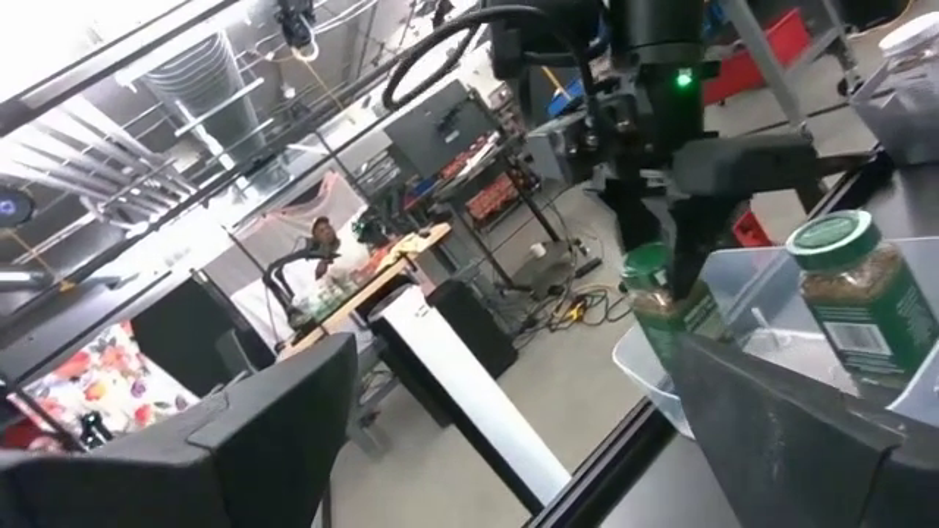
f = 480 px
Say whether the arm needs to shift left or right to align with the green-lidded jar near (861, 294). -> Relative to my fingers, the green-lidded jar near (861, 294) is on my right.
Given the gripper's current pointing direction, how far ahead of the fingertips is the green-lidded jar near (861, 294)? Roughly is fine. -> The green-lidded jar near (861, 294) lies ahead of the gripper tips, along the gripper axis, by 15 centimeters.
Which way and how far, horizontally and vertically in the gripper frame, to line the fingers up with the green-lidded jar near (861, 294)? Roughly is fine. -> In the gripper frame, pointing the fingers straight at the green-lidded jar near (861, 294) calls for a shift of 21 centimeters to the right and 5 centimeters down.
